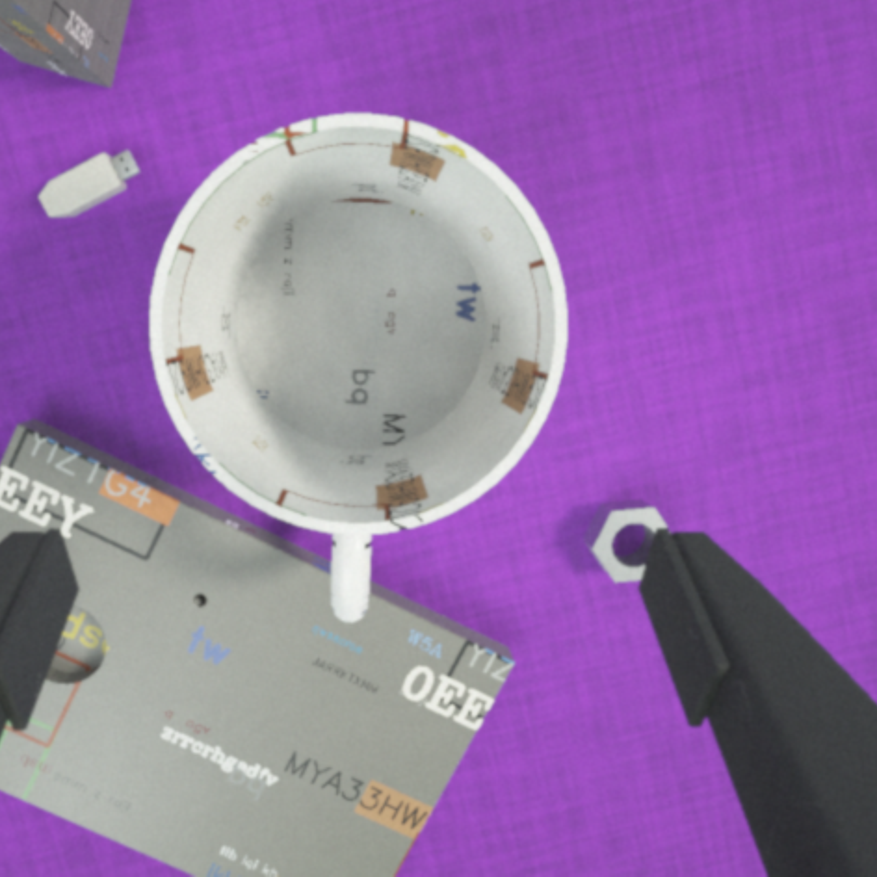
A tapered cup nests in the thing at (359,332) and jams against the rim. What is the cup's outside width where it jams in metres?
0.090
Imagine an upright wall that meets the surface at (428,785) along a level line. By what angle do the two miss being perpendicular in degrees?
0
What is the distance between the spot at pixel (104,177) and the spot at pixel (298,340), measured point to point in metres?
0.083
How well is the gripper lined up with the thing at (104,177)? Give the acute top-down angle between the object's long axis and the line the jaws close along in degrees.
27
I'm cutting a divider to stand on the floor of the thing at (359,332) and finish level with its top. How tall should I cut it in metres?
0.096
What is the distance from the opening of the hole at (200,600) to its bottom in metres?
0.009
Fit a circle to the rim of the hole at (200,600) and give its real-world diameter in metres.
0.005
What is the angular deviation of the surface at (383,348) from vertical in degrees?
90
